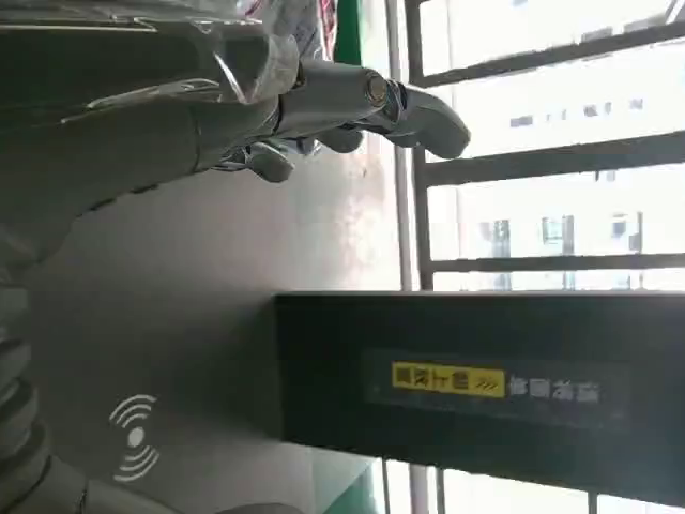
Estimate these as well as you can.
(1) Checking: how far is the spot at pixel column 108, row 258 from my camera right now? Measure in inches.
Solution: That's 11.1 inches.
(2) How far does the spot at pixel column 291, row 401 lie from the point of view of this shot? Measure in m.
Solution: Looks like 0.437 metres.
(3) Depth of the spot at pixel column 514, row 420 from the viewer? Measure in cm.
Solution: Approximately 33.2 centimetres.
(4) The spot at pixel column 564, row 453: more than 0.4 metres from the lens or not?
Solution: no
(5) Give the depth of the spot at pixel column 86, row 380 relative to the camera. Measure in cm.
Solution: Around 26.4 centimetres.
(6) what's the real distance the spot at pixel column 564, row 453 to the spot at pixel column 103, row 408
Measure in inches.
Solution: approx 12.0 inches
